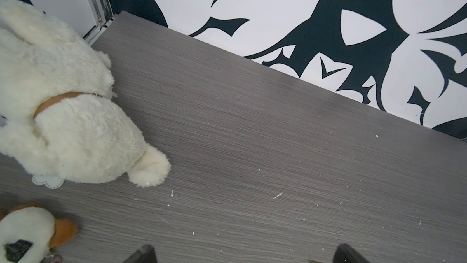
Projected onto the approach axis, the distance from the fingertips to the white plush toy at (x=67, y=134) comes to 130 millimetres.
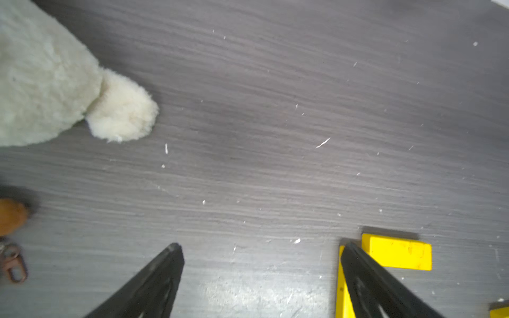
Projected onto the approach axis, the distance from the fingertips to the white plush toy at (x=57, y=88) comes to 70 millimetres.
